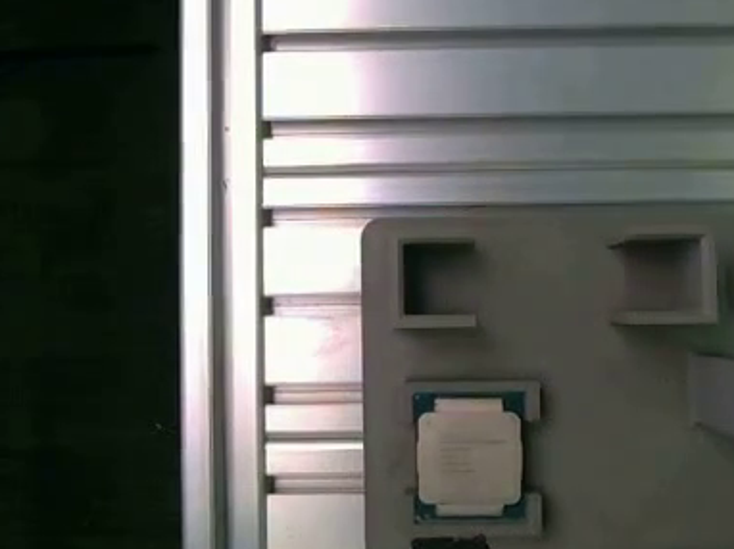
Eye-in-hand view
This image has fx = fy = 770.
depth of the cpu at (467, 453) about 31.5 cm
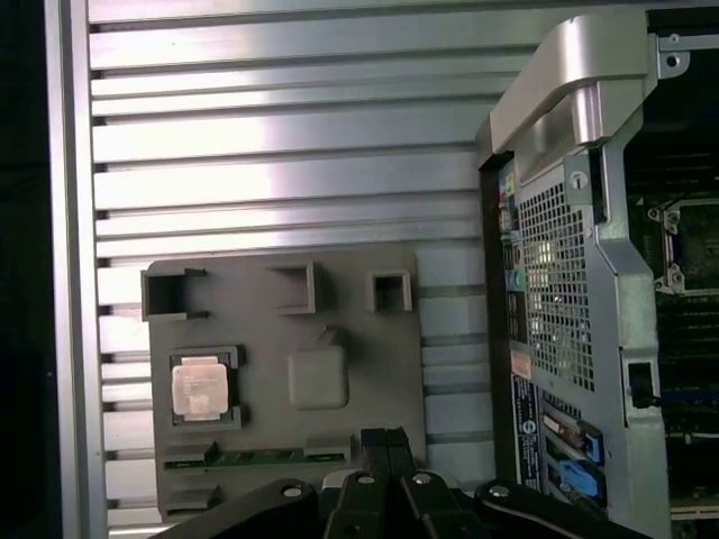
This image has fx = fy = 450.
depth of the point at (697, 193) about 34.4 cm
